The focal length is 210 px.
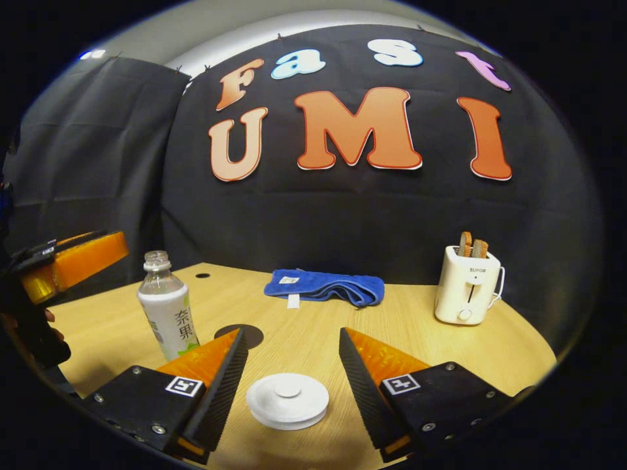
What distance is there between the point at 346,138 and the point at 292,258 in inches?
17.00

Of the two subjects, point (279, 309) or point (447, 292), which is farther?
point (279, 309)

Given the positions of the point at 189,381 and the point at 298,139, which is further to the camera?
the point at 298,139

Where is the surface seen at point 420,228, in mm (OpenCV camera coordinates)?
(276, -20, 482)

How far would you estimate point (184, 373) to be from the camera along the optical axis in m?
0.067

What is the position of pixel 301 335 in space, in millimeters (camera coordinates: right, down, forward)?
(-17, 202, 328)

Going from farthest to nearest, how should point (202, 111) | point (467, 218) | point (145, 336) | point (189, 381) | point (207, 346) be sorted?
point (202, 111), point (467, 218), point (145, 336), point (207, 346), point (189, 381)

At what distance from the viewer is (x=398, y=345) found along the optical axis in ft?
0.910

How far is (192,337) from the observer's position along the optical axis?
0.169m

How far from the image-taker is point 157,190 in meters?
0.776

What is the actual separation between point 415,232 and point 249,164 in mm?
552

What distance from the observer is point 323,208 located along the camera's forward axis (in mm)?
566

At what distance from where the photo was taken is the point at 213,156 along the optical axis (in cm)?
68.0

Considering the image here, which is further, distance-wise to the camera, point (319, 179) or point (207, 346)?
point (319, 179)

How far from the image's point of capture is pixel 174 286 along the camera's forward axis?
6.32 inches

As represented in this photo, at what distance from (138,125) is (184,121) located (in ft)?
0.820

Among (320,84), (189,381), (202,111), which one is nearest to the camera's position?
(189,381)

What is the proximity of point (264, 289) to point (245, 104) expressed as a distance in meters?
0.749

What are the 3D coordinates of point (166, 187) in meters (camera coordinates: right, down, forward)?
(-0.700, -0.271, 0.800)

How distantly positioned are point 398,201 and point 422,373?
48.5 cm

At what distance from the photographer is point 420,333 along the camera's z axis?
303 mm

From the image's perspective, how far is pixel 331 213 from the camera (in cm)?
56.1

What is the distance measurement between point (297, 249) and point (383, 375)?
1.798ft
